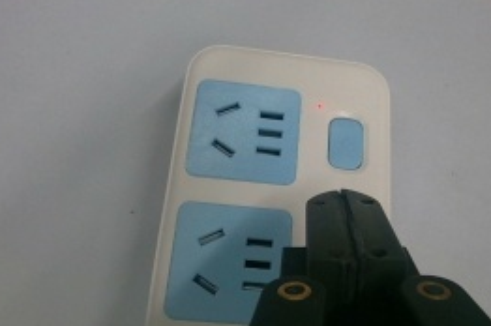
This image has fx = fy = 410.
Question: What would you say the width of the top button is (inches)?
Answer: 0.5

Question: What does the top button measure lengthwise (inches)?
Answer: 0.7

Question: how far away is the top button from the camera in this shot
Report lengths in inches.
Answer: 5.4

Question: Between the top button seen at column 347, row 143 and the tiny red light seen at column 321, row 107, how far is it (inches)?
Answer: 0.6

